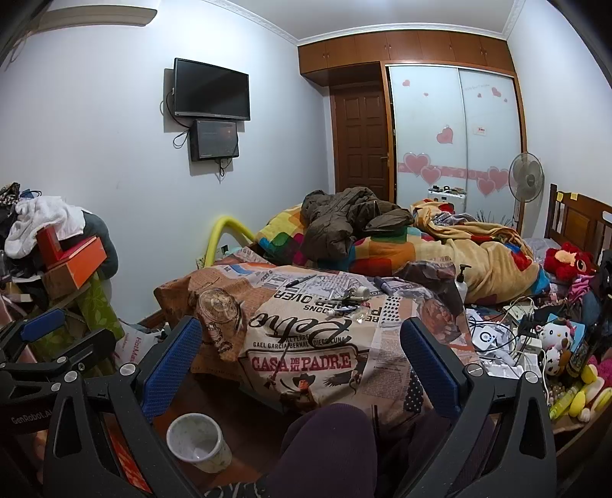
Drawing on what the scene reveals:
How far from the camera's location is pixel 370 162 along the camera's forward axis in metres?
2.917

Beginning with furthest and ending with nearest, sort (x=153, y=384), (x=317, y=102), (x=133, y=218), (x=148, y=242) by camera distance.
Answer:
(x=317, y=102) → (x=148, y=242) → (x=133, y=218) → (x=153, y=384)

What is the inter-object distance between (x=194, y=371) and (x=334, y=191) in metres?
3.126

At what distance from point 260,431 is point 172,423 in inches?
12.97

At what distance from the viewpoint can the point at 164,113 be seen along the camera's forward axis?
111.9 cm

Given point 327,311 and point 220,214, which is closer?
point 327,311

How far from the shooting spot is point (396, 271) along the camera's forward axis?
820 millimetres

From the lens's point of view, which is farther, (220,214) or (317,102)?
(317,102)

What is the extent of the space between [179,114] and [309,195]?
38.25 inches

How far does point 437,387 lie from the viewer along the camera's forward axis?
0.250 feet

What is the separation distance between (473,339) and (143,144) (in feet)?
5.834

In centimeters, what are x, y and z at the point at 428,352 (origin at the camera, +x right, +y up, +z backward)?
(5.9, -4.4, -8.8)

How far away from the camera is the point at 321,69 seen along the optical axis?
2.150m

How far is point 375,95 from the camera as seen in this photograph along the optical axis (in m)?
2.522

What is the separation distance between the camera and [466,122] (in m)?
1.658

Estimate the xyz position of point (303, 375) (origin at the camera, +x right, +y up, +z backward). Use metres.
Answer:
(0.012, -0.294, -0.516)

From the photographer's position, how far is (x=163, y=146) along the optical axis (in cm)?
119.0
